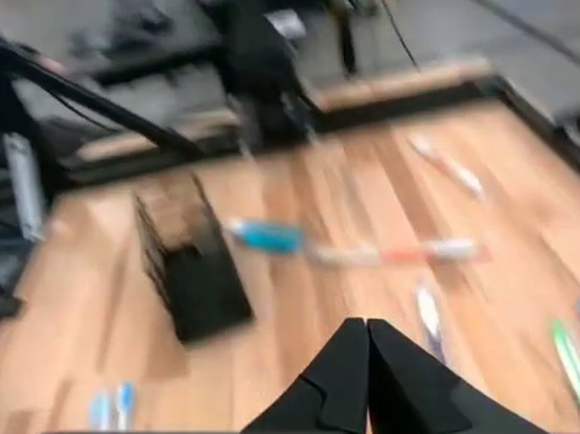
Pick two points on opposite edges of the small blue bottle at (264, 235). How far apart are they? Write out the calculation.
True size ≈ 9.5 cm
Edge pixels: (229, 230), (301, 242)
Size in pixels = √((301 - 229)² + (242 - 230)²) = 73 px
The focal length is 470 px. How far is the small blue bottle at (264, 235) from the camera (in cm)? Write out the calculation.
Distance from the camera = focal length × true size / size in pixels = 470 × 9.5 / 73 = 61.2 cm
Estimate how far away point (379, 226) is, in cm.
57.7
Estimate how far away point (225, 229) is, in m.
0.618
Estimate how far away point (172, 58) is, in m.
1.009
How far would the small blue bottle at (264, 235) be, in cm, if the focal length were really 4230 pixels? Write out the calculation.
Distance from the camera = focal length × true size / size in pixels = 4230 × 9.5 / 73 = 550.5 cm
